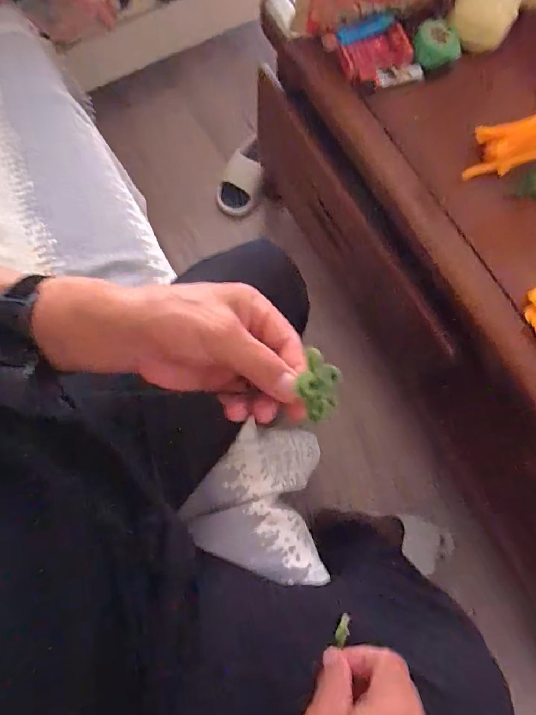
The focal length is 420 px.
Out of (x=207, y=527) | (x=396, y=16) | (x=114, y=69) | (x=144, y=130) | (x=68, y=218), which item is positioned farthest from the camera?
(x=144, y=130)

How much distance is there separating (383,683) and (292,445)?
298 millimetres

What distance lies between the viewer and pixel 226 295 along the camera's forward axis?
278mm

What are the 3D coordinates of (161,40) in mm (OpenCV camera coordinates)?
(-264, -776, 1034)

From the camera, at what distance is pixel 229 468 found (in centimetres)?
48.7

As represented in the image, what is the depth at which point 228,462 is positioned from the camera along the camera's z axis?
48.8 cm

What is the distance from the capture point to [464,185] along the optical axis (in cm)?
56.6

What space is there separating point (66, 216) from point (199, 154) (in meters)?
0.831

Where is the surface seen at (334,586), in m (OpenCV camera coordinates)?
(0.068, 0.240, 0.445)

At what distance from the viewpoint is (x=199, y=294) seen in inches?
10.72

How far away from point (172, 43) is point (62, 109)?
1.977 feet

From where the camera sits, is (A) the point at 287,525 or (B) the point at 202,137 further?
(B) the point at 202,137

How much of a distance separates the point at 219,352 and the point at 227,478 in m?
0.263

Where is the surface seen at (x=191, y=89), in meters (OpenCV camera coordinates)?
(-0.211, -0.725, 1.149)

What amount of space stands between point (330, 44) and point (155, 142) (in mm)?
741

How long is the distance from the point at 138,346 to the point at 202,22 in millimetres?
1116

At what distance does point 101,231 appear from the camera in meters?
0.547

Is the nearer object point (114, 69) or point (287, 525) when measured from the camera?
point (287, 525)

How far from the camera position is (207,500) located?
0.479 metres

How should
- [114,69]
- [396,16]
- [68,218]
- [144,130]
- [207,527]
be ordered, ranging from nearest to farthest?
[207,527] → [68,218] → [396,16] → [114,69] → [144,130]

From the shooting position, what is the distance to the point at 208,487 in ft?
1.584

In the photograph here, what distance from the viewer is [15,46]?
24.97 inches

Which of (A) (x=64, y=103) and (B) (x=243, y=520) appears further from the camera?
(A) (x=64, y=103)
